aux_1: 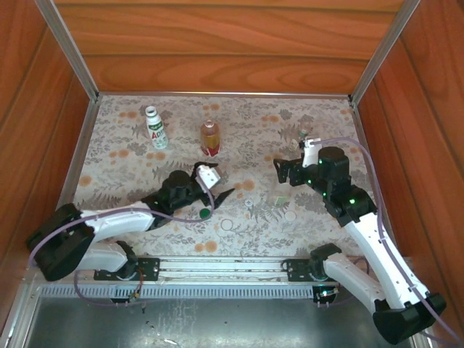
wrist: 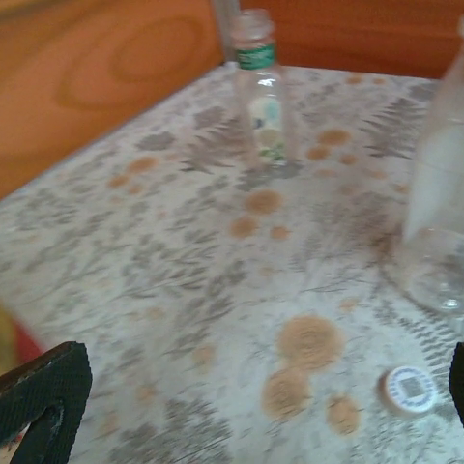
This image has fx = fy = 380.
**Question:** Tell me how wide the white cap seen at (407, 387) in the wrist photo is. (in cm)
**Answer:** 3.1

